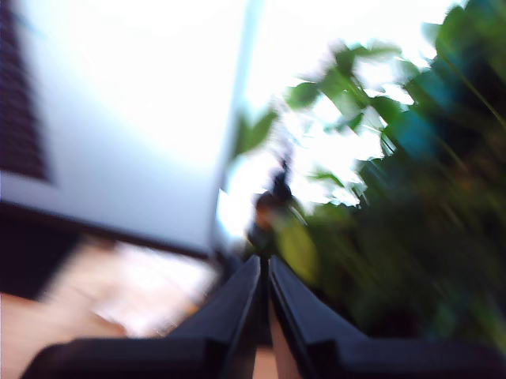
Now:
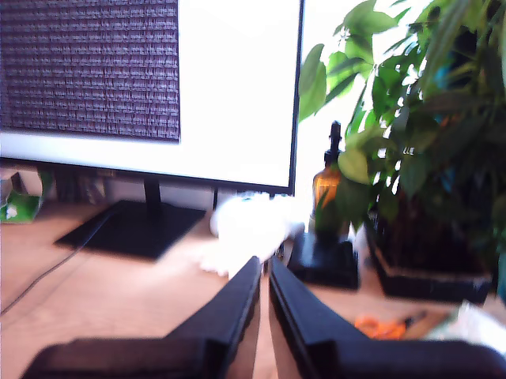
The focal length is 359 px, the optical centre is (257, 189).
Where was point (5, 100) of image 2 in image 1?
out of view
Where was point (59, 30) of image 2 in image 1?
out of view
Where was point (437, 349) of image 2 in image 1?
on the gripper
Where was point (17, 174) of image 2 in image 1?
out of view
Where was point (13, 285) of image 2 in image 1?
out of view
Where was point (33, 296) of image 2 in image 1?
out of view
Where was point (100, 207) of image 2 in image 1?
out of view
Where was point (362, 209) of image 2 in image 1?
hidden
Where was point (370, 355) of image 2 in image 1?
on the gripper
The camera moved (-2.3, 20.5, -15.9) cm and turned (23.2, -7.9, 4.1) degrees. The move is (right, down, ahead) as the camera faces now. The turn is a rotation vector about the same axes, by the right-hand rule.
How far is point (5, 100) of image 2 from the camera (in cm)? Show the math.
In image 1: out of view, so can't triangulate
Estimated depth ≈ 54.9 cm
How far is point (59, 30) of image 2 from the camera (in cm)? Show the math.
In image 1: out of view, so can't triangulate
Estimated depth ≈ 49.2 cm
